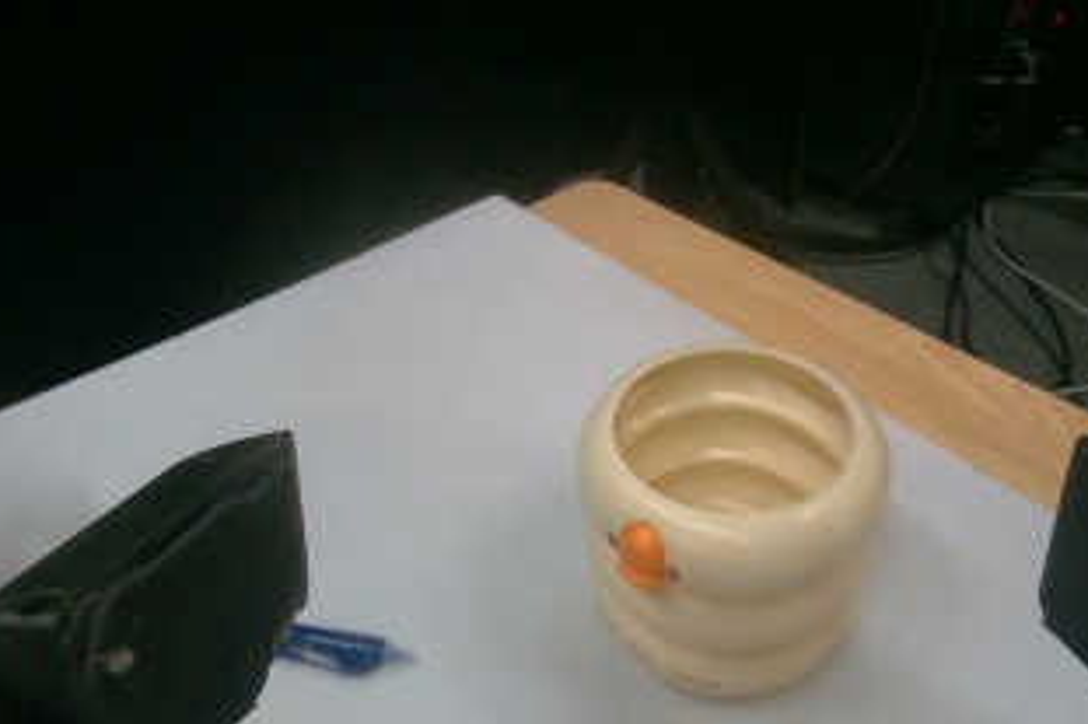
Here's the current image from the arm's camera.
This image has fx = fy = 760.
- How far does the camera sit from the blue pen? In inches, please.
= 12
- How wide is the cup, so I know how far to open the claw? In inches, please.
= 4
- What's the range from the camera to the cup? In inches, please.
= 11
